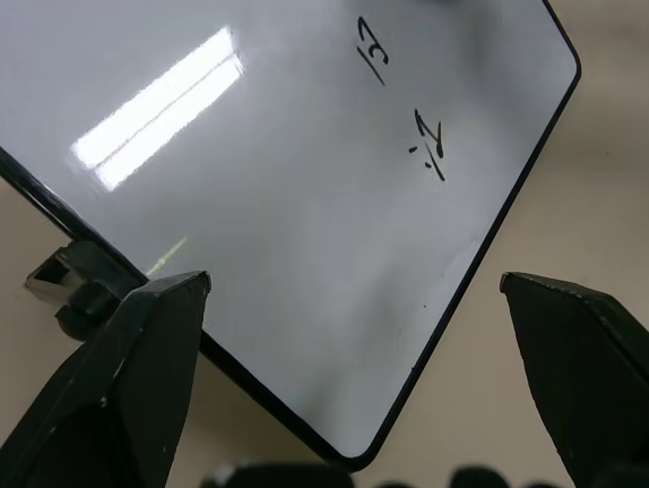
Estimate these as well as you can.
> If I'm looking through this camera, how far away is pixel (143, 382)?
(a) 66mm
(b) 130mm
(a)
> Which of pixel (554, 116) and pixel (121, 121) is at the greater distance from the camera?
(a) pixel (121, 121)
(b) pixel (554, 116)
(b)
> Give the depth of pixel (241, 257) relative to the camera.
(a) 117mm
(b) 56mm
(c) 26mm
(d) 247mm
(a)
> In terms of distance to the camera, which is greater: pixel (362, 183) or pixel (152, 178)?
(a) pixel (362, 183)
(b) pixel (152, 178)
(a)
